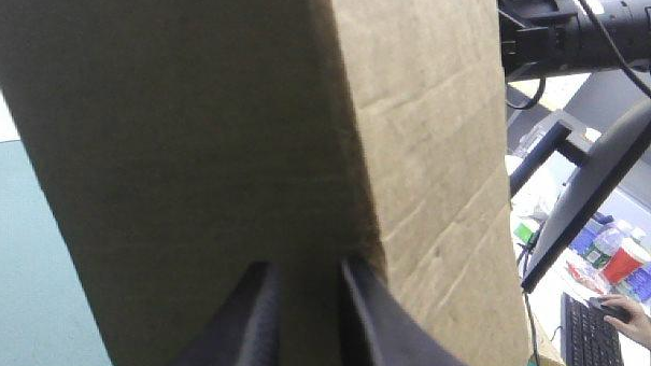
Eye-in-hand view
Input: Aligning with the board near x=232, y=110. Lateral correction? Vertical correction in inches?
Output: Needs 0.7 inches to the left and 1.6 inches up to point at the board near x=232, y=110.
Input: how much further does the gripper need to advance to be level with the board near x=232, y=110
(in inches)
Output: 0.5 inches.
